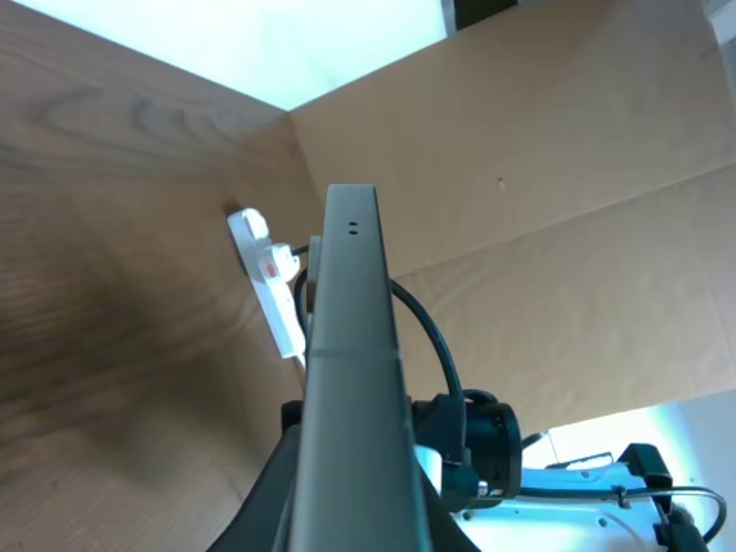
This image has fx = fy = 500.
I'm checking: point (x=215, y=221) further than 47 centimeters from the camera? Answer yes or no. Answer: yes
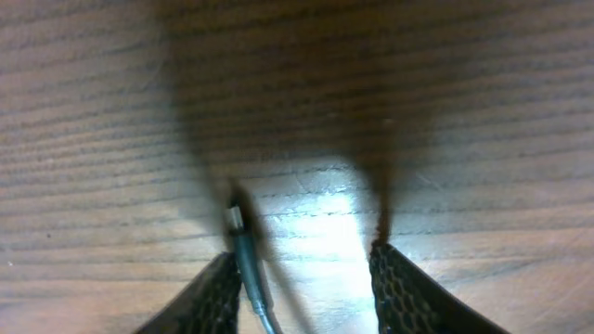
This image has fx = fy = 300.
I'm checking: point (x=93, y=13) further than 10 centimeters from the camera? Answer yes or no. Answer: no
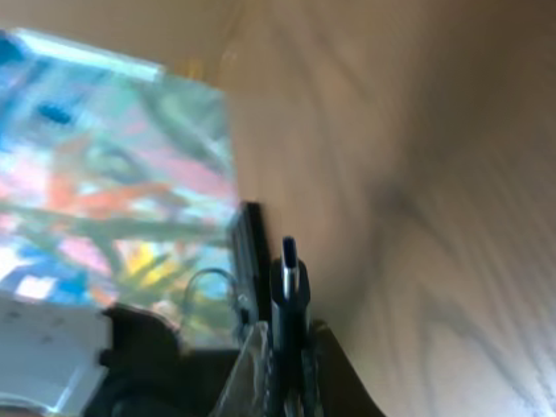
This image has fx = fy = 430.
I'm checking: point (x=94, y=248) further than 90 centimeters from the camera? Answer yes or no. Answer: yes
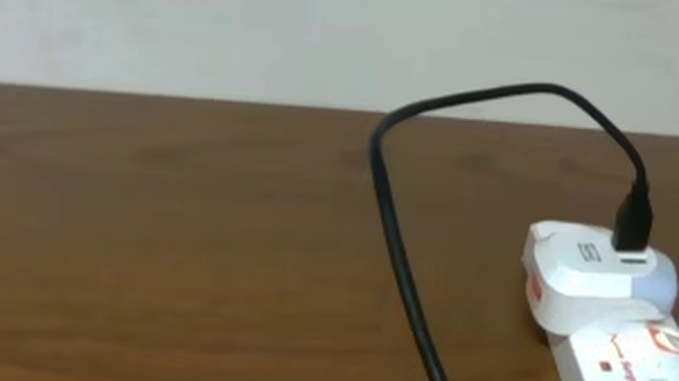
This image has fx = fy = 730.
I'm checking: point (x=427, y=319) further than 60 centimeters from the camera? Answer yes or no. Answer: no
